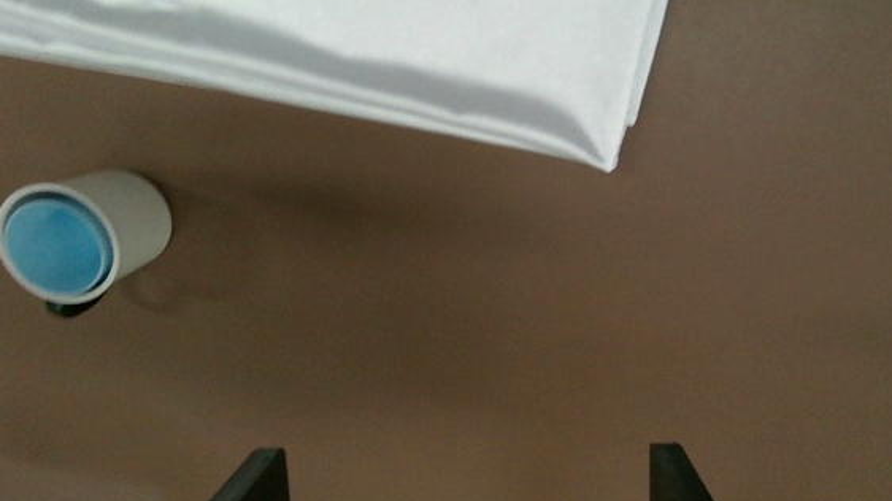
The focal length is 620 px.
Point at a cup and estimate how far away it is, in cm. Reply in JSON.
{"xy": [83, 232], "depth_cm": 45.5}
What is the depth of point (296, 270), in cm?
55.3
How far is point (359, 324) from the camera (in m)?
0.56
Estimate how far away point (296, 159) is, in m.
0.53
